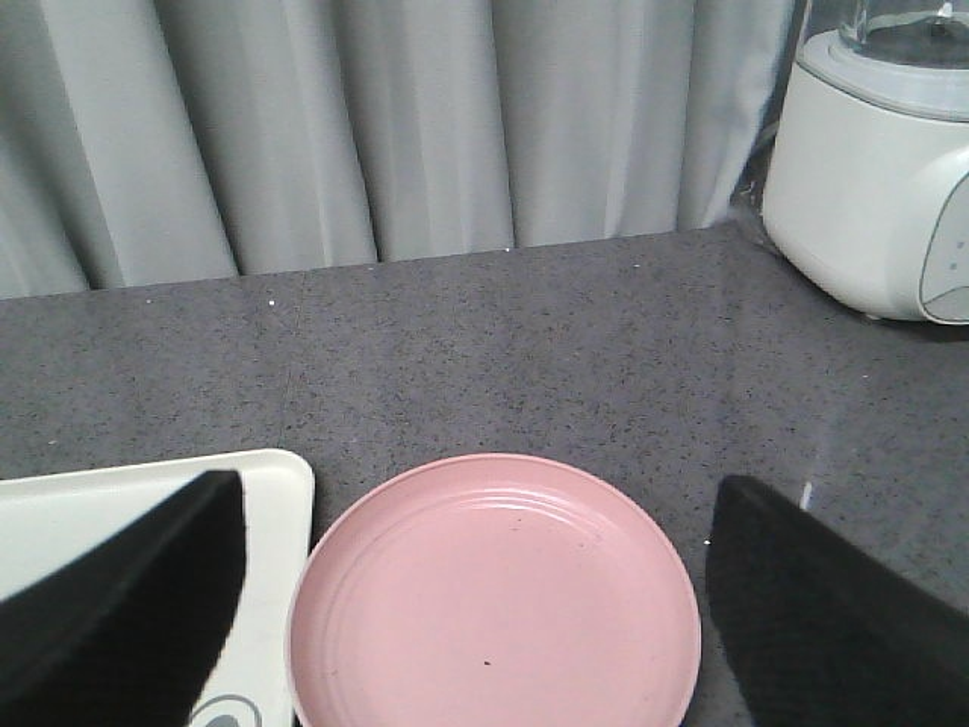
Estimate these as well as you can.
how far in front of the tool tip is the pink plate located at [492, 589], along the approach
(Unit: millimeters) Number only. 224
